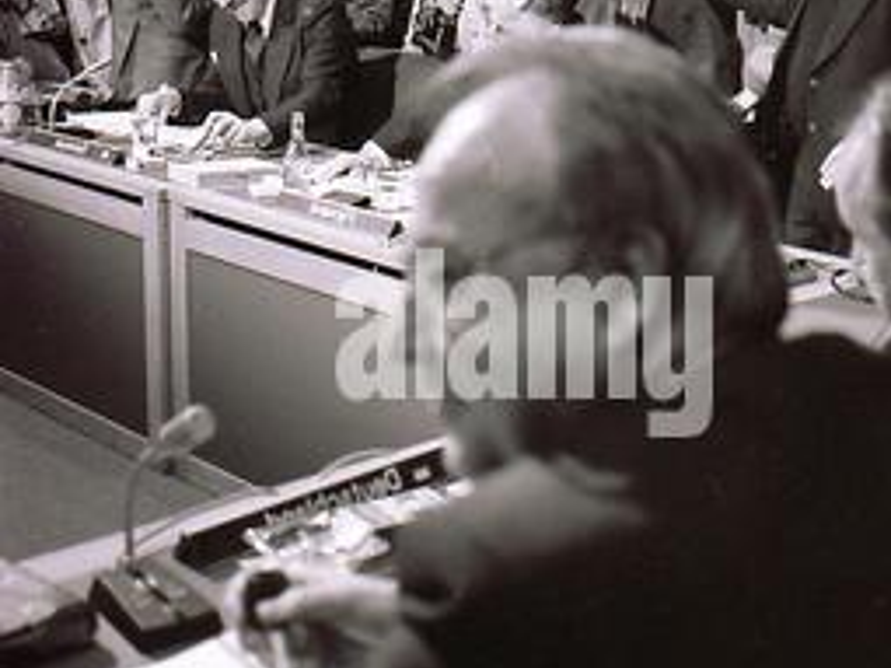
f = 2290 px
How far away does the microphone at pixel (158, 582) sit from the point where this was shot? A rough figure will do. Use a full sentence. From where the picture was taken, the microphone at pixel (158, 582) is about 7 ft away.
